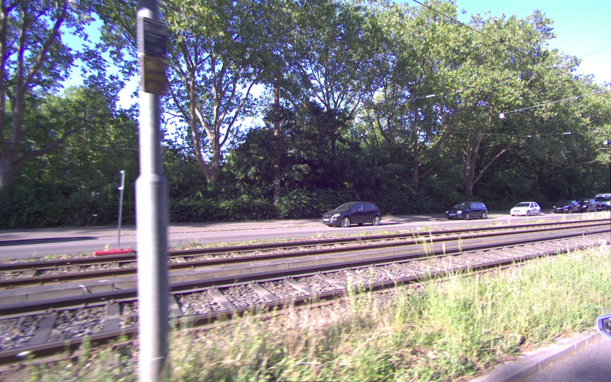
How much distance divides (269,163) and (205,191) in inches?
201

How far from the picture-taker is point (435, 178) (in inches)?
1236

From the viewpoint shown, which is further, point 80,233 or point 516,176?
point 516,176

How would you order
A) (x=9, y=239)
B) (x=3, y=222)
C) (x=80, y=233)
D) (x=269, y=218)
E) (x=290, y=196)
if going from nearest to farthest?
1. (x=9, y=239)
2. (x=80, y=233)
3. (x=3, y=222)
4. (x=269, y=218)
5. (x=290, y=196)

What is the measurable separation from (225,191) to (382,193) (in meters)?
14.4

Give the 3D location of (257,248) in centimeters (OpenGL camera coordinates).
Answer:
(-136, -145, -856)

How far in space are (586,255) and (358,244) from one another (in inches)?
185

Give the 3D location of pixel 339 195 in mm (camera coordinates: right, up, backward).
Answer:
(2561, -150, -25238)

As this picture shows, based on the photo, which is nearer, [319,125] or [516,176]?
[319,125]

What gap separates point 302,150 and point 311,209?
457 cm

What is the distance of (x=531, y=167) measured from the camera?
45.2 m

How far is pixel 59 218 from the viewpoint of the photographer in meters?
16.2

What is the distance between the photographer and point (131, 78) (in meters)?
1.73

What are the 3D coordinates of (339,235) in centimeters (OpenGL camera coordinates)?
(113, -142, -1111)

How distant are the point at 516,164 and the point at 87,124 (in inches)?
1853

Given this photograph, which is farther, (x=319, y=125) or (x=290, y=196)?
(x=319, y=125)

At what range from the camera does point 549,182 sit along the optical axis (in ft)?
157

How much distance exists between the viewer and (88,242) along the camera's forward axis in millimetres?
11018

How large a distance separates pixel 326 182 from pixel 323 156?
14.1ft

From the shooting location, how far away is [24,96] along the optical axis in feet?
58.0

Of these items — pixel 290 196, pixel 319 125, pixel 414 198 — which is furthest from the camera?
pixel 414 198

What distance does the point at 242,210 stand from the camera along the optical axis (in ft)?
70.4

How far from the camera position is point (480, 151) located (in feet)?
166
